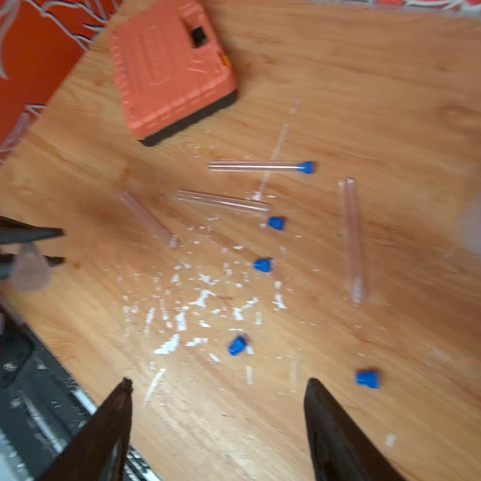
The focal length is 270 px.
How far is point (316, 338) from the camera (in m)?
0.32
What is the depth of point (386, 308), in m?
0.31
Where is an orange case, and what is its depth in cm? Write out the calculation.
Location: (175, 79)
Opposite edges: (120, 91), (218, 42)
Size in pixels = √((218 - 120)² + (91 - 42)²) = 110 px
True size ≈ 18.4 cm
Distance from the camera = focal length × true size / size in pixels = 270 × 18.4 / 110 = 45.2 cm
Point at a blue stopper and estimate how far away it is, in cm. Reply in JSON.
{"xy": [368, 380], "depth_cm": 28.6}
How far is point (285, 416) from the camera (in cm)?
30.4
